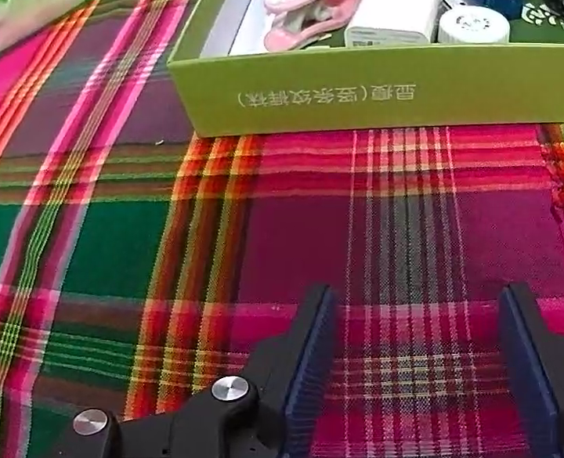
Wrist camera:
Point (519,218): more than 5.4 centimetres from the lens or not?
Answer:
Yep
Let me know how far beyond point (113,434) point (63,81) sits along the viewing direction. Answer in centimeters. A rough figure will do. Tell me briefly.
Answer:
Something like 15 centimetres.
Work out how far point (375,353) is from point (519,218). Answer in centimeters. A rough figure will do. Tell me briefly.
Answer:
Around 6 centimetres.
